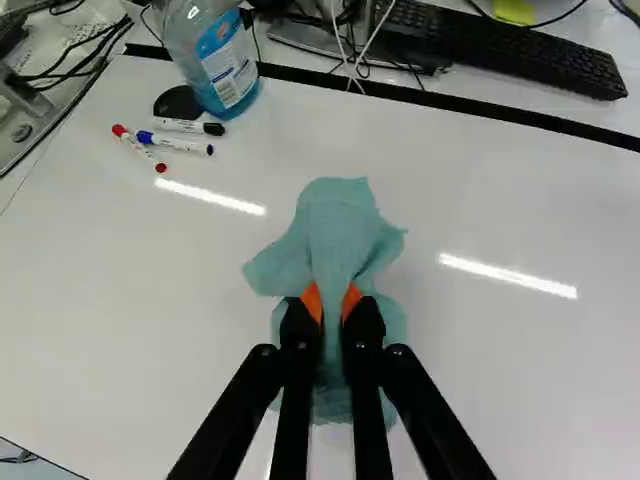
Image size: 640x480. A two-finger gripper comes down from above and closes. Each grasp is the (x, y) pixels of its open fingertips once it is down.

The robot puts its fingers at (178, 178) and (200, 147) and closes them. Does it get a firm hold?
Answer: No

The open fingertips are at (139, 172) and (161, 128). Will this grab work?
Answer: No

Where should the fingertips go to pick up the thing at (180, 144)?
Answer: [[138, 164], [162, 134]]

